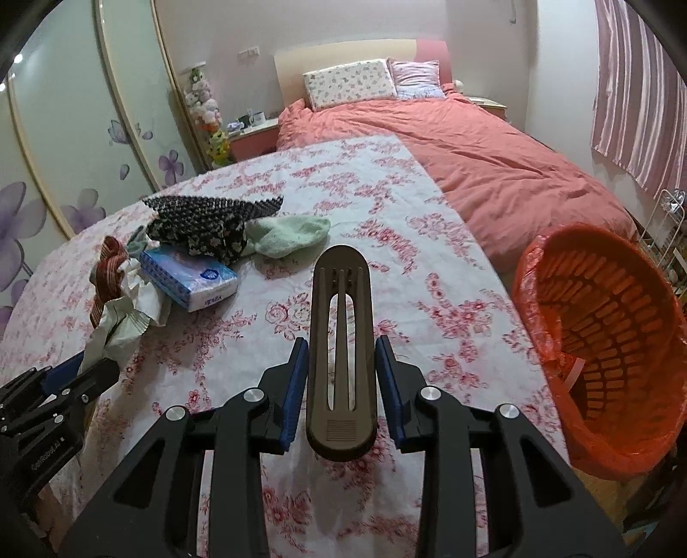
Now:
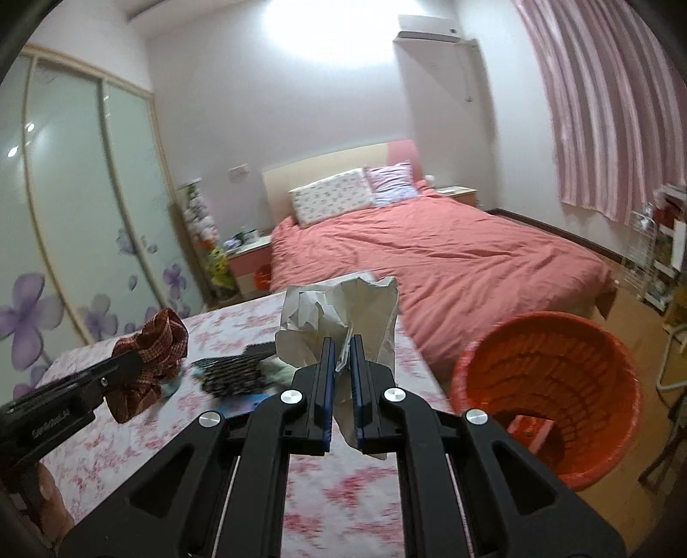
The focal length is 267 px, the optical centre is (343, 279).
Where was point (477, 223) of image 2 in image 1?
[507, 135]
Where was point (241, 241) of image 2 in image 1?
[245, 124]
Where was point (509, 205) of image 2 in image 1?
[538, 133]
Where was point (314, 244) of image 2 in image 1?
[326, 126]
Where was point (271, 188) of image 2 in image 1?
[283, 71]
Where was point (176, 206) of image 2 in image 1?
[177, 92]
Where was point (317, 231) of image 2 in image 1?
[329, 114]
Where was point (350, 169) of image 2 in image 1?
[373, 59]
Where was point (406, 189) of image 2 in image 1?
[432, 87]
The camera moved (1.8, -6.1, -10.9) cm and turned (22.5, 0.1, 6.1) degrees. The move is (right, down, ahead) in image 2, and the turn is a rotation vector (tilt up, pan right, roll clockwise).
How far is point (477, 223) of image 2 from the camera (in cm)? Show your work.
In image 1: (507, 135)
Lens distortion: too large to triangulate
Depth ≈ 140.2 cm
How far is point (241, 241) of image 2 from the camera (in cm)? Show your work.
In image 1: (245, 124)
Lens distortion: too large to triangulate
Depth ≈ 220.5 cm
